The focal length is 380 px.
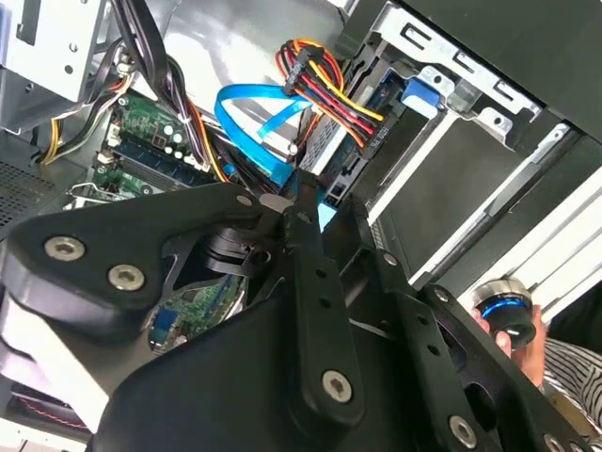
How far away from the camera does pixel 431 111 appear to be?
165 millimetres

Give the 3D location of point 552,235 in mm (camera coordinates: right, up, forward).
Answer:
(270, -12, 393)

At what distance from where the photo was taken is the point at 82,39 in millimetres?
153

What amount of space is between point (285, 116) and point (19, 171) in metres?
0.23

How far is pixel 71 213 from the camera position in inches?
3.01

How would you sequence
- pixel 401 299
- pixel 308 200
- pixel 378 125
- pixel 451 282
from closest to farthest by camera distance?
pixel 401 299 → pixel 308 200 → pixel 378 125 → pixel 451 282

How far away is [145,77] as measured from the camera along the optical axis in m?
0.23

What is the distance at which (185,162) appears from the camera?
32.7 centimetres

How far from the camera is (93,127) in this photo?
317mm

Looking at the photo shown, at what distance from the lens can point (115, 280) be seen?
6.7 centimetres

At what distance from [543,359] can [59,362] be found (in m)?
0.51

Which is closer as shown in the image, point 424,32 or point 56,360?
point 56,360

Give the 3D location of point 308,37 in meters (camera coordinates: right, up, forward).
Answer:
(0.007, 0.149, 0.297)

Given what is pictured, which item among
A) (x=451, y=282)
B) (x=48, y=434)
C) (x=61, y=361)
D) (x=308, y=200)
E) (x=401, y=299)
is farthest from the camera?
(x=48, y=434)

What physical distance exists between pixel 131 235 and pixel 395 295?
6.5 centimetres

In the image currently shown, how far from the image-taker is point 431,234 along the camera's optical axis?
0.25 meters

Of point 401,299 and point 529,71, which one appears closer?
point 401,299

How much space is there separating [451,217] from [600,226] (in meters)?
0.27

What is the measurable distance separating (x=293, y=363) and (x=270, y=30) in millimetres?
290

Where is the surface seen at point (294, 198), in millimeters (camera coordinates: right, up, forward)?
(-2, 9, 131)

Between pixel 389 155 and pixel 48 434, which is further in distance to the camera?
pixel 48 434

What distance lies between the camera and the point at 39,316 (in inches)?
2.51
